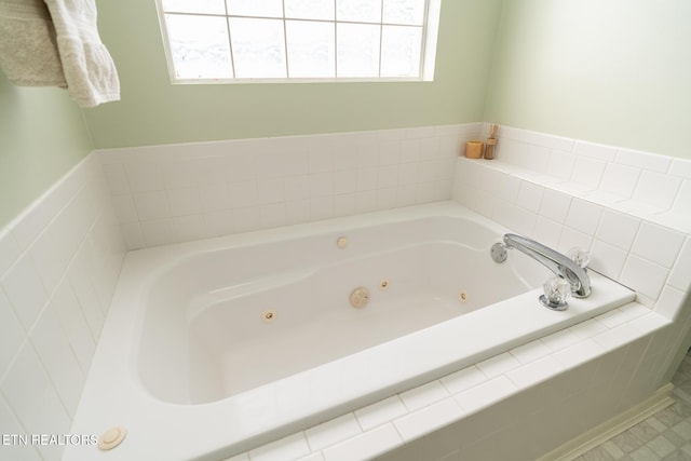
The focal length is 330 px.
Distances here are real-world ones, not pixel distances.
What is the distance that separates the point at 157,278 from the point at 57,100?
0.70 m

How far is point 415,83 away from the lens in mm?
1784

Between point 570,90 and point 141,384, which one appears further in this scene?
point 570,90

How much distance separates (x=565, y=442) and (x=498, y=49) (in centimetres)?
191

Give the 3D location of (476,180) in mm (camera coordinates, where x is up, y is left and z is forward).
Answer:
(289, -763, 1931)

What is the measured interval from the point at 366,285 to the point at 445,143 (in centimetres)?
97

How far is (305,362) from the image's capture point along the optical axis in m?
1.56

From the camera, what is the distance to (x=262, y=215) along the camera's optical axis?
1.72 m

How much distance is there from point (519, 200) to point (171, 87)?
1684 millimetres

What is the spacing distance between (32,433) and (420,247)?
1728 millimetres

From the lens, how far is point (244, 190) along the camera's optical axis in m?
1.63

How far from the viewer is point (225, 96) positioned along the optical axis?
1.45m

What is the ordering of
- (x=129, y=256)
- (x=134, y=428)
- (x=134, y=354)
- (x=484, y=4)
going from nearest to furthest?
(x=134, y=428) < (x=134, y=354) < (x=129, y=256) < (x=484, y=4)

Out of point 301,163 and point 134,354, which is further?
point 301,163

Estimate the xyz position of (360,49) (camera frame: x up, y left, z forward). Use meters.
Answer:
(0.94, -0.08, 1.71)

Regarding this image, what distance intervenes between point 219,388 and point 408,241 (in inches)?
48.0

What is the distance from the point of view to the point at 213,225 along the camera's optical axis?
1636 mm

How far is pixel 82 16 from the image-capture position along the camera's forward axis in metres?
0.75

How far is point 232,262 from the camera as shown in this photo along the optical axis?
1.62 meters

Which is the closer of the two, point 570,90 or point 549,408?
point 549,408

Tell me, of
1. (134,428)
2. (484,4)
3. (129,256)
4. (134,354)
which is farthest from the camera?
(484,4)

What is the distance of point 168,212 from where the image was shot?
5.02ft

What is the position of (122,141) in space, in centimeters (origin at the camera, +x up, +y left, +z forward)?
(37, 93, 138)
